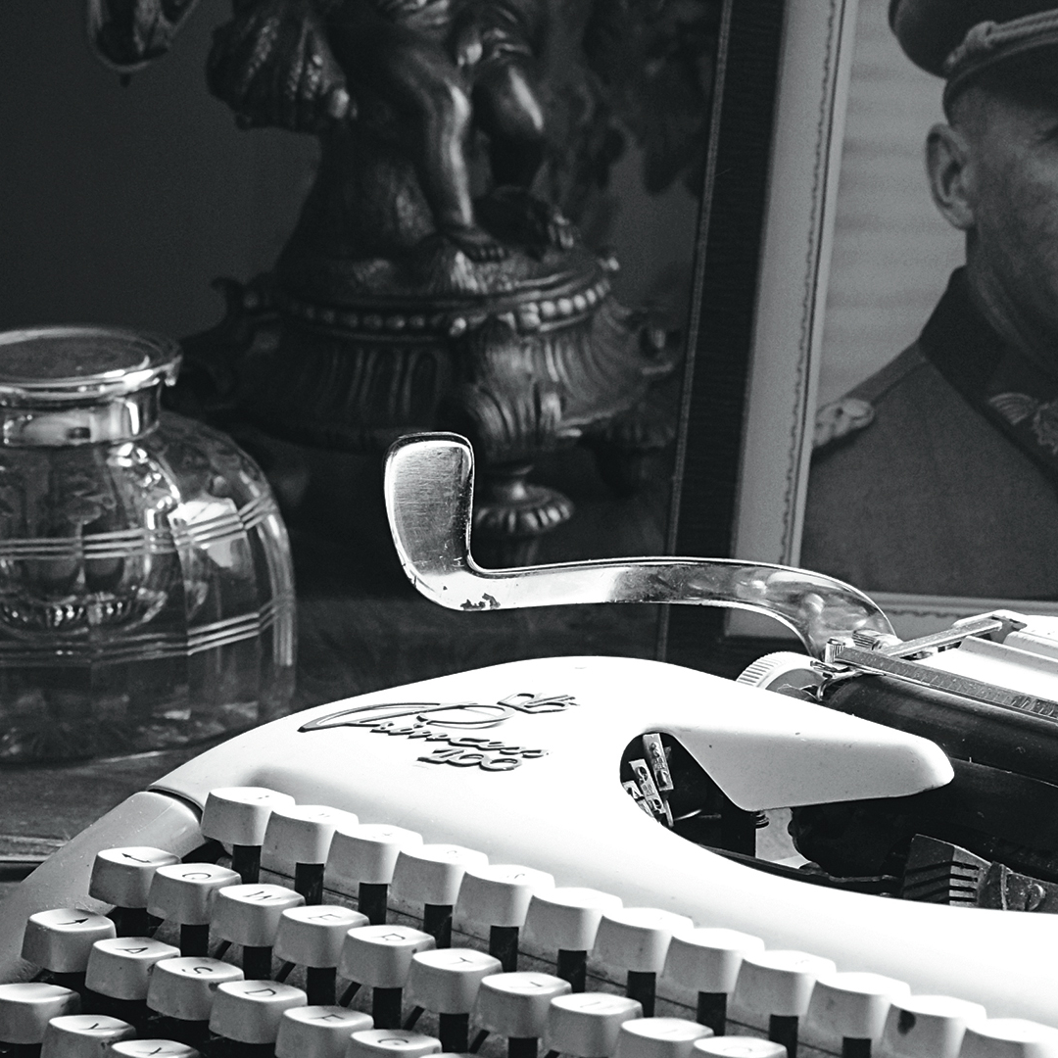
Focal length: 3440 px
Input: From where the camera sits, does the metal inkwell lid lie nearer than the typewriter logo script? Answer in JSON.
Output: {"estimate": false}
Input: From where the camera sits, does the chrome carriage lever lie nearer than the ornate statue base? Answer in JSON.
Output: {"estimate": true}
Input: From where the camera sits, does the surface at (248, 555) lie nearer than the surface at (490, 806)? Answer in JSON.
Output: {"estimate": false}
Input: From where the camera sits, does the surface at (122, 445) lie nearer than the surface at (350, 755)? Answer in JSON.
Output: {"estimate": false}
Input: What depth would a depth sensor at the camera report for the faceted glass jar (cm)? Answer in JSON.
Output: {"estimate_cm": 79.1}
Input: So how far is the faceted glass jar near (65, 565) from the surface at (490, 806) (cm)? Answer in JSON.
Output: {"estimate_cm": 22.3}
